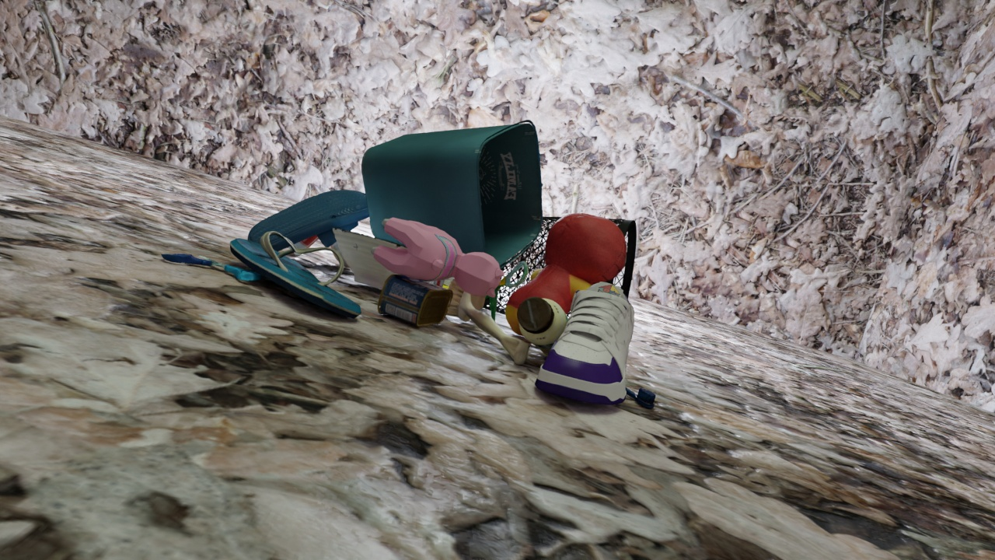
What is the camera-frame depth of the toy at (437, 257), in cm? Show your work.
Opposite edges: (374, 249), (498, 285)
Real size parallel to the image plane ≈ 16.4 cm
Size in pixels = √((498 − 374)² + (285 − 249)²) = 129 px
Focal length ≈ 710 px
Depth = focal length × real size / size in pixels = 710 × 16.4 / 129 = 90.3 cm
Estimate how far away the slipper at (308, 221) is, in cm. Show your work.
Opposite edges: (247, 239), (366, 199)
Real size parallel to the image plane ≈ 20.3 cm
Size in pixels = √((366 − 247)² + (239 − 199)²) = 126 px
Depth = focal length × real size / size in pixels = 710 × 20.3 / 126 = 114.4 cm
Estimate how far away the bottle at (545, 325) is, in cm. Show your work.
Opposite edges: (517, 318), (567, 318)
Real size parallel to the image plane ≈ 6.2 cm
Size in pixels = 567 − 517 = 50 px
Depth = focal length × real size / size in pixels = 710 × 6.2 / 50 = 88.0 cm
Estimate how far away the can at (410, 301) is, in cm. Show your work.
Opposite edges: (380, 292), (446, 313)
Real size parallel to the image plane ≈ 8.9 cm
Size in pixels = √((446 − 380)² + (313 − 292)²) = 69 px
Depth = focal length × real size / size in pixels = 710 × 8.9 / 69 = 91.6 cm
